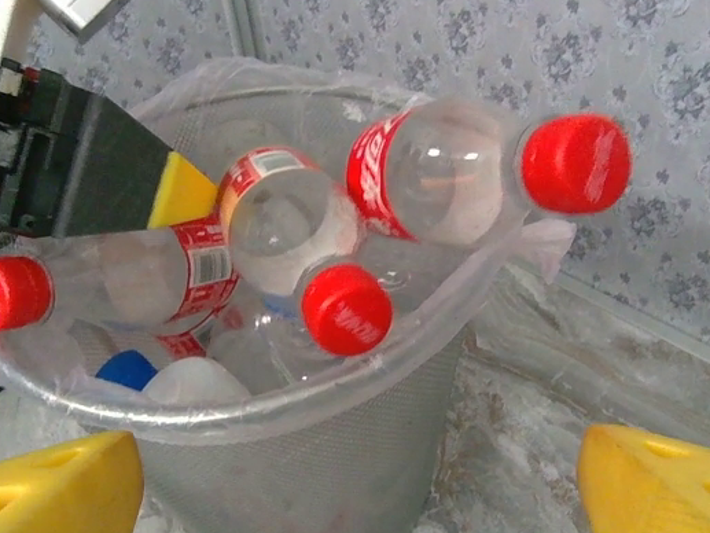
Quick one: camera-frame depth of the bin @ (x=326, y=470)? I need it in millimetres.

256 millimetres

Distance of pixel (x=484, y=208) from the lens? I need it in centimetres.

22.1 centimetres

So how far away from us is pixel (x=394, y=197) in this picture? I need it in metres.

0.221 metres

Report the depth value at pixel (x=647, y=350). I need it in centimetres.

52.0 centimetres

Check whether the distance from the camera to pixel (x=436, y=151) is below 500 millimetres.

yep

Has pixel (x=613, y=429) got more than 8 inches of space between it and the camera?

nope

